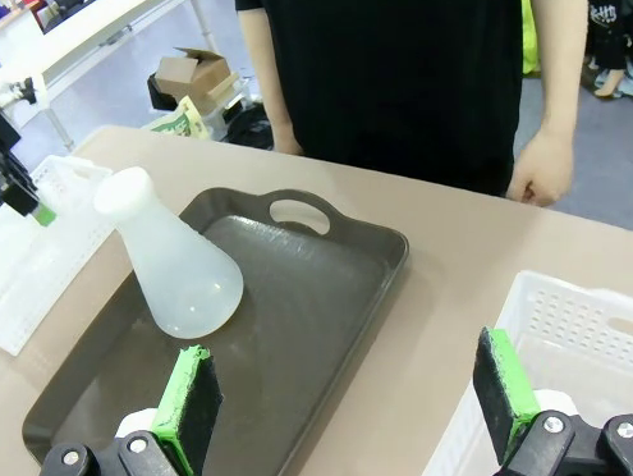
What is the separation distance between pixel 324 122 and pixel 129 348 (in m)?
0.39

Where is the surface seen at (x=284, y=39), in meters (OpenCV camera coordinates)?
(-0.044, -0.260, 0.569)

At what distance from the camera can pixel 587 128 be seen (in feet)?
5.63

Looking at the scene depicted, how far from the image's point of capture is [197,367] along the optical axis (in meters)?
0.12

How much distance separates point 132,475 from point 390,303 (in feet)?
1.23

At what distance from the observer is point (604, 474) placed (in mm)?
75

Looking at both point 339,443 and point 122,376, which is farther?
point 122,376

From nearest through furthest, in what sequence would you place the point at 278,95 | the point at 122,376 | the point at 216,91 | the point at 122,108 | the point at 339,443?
1. the point at 339,443
2. the point at 122,376
3. the point at 278,95
4. the point at 216,91
5. the point at 122,108

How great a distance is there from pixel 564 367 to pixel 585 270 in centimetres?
10.8

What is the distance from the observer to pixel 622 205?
4.689 ft

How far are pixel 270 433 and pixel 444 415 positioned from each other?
0.491 feet

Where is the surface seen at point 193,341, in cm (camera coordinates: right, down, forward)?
(-12.8, 10.6, 46.2)

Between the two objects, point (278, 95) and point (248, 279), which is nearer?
point (248, 279)

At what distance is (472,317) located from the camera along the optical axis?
405 mm

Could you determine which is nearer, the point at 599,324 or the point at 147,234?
the point at 599,324

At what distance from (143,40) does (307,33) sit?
4086 millimetres

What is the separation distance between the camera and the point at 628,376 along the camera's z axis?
0.32 meters

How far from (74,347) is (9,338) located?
5.28 inches

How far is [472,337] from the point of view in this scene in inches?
15.43

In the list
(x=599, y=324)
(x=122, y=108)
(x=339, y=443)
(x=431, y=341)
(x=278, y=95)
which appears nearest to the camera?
(x=599, y=324)

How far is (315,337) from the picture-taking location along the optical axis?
43.2cm

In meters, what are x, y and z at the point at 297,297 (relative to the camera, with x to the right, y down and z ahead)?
(-0.020, 0.060, 0.467)

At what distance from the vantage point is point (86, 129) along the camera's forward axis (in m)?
2.96
